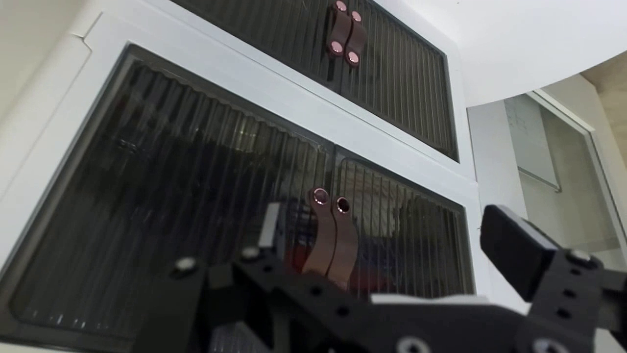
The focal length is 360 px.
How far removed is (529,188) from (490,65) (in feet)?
2.625

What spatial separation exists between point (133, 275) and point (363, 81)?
32.3 cm

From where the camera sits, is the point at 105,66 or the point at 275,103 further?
the point at 275,103

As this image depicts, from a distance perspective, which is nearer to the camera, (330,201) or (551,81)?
(330,201)

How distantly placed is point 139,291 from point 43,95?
139 millimetres

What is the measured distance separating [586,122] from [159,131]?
1.577 metres

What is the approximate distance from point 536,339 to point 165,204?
0.753 feet

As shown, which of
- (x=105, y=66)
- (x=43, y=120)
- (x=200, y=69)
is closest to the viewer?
(x=43, y=120)

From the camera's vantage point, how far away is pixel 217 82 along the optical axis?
1.014 ft

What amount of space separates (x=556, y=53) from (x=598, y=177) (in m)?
0.972

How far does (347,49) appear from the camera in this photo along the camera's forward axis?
43.2 cm

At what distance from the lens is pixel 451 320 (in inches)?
3.54

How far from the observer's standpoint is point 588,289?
9.3 cm

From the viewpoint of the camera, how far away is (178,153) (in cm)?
26.8

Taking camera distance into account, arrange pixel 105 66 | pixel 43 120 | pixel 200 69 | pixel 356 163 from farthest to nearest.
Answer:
pixel 356 163, pixel 200 69, pixel 105 66, pixel 43 120

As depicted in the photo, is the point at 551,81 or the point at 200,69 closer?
the point at 200,69

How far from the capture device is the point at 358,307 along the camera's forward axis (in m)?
0.086

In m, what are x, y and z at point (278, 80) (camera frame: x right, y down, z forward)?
(-0.033, -0.094, 0.350)

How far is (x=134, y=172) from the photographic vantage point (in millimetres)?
245

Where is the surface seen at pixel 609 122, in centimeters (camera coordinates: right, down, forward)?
(118.8, -21.9, 144.4)

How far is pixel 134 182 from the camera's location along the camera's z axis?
0.243m

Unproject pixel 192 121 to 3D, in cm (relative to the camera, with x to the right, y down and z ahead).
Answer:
(-9.5, -4.3, 28.3)

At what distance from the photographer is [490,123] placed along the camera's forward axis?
0.923 meters
